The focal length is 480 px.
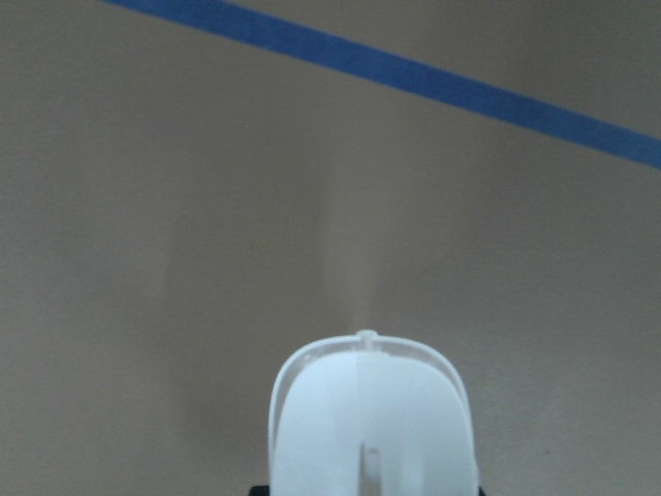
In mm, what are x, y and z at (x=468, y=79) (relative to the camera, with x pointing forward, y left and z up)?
(168, -48, 60)

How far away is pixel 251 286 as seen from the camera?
17.6 centimetres

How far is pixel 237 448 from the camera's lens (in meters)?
0.191

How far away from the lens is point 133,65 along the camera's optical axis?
153 mm

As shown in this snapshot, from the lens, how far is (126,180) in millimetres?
161

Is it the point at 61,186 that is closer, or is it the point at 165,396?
the point at 61,186

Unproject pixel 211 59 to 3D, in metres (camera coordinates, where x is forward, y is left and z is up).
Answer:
(0.155, 0.039, 0.062)

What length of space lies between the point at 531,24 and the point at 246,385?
0.548 ft

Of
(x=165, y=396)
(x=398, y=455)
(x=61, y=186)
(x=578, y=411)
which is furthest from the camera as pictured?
(x=578, y=411)

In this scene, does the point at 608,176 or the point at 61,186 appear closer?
the point at 61,186

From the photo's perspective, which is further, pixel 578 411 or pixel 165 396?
pixel 578 411

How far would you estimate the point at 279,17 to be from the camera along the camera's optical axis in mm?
154

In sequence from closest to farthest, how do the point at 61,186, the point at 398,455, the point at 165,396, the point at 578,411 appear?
the point at 398,455 → the point at 61,186 → the point at 165,396 → the point at 578,411

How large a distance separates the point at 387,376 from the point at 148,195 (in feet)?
0.326

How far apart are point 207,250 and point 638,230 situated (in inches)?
6.58

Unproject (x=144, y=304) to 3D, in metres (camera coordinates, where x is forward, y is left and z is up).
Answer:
(0.172, 0.067, -0.019)

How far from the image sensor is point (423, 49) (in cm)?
16.3

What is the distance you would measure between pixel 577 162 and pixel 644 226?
41 mm

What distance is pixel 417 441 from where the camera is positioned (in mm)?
142

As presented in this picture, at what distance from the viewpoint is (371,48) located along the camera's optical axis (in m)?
0.161

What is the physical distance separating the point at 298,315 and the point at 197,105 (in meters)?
0.082

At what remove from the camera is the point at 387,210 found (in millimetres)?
175

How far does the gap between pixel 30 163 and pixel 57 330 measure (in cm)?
5.8
